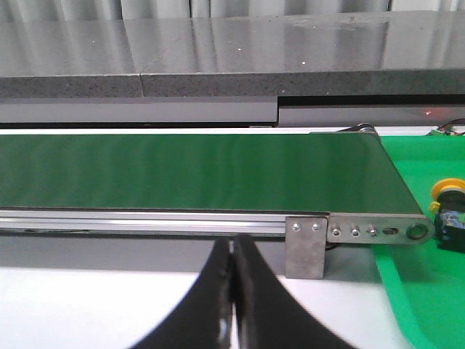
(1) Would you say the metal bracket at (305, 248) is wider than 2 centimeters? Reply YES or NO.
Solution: YES
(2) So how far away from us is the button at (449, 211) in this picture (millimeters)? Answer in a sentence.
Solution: The distance from the camera to the button at (449, 211) is 345 millimeters.
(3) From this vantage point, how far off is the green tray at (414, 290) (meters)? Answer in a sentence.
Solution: The distance between the lens and the green tray at (414, 290) is 0.305 meters.
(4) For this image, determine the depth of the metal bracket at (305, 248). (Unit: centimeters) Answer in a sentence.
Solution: Looking through the camera, the metal bracket at (305, 248) is about 30.5 centimeters away.
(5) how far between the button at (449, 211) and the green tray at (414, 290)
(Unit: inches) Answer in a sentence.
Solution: The estimated distance from the green tray at (414, 290) to the button at (449, 211) is 3.6 inches.
